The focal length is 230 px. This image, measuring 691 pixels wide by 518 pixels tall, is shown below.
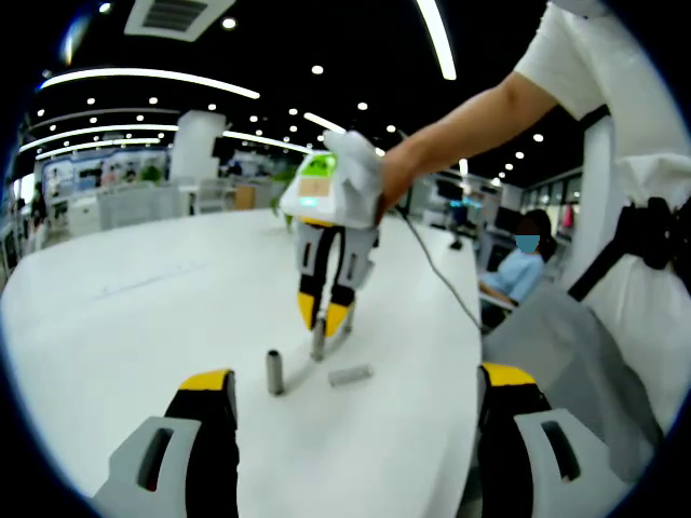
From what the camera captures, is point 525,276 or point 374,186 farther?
point 525,276

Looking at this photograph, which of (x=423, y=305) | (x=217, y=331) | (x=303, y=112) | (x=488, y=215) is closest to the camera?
(x=217, y=331)

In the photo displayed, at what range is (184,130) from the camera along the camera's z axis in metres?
3.401

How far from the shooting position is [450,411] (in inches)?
8.04

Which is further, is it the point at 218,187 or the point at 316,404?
the point at 218,187

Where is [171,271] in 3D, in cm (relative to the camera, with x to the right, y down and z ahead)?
(-39.1, 1.5, 38.0)

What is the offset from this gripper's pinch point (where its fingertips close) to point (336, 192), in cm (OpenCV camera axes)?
(-1.5, -10.9, 4.0)

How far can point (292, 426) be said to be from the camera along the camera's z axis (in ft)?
0.551

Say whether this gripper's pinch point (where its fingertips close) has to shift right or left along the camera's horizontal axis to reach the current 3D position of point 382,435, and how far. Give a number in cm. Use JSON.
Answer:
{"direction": "right", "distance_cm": 2.5}

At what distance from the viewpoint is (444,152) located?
0.230 meters

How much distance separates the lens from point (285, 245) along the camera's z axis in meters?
0.683

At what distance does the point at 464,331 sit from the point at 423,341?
0.335 ft

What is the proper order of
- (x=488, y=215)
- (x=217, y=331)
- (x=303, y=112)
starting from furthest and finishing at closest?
(x=488, y=215) → (x=303, y=112) → (x=217, y=331)

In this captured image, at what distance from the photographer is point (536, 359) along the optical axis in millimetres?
218

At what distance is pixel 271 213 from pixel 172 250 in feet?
2.511

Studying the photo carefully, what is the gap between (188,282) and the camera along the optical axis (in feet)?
1.192

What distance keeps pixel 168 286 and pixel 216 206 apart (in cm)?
280.1

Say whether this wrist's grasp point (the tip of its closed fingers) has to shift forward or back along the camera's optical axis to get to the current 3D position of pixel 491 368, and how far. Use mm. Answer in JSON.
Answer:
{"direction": "back", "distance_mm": 27}

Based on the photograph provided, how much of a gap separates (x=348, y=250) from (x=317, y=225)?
0.133 feet

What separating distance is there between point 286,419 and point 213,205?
10.112 ft

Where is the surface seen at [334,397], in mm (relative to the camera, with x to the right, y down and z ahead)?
(-20, 141, 213)

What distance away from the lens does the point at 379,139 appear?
4.929 meters

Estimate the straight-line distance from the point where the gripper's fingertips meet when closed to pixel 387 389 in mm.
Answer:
152

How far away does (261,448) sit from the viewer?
13.7 centimetres

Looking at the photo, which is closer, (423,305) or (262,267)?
(423,305)

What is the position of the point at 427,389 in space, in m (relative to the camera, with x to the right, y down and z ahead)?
(0.090, 0.152, 0.240)

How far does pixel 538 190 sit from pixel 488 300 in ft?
16.980
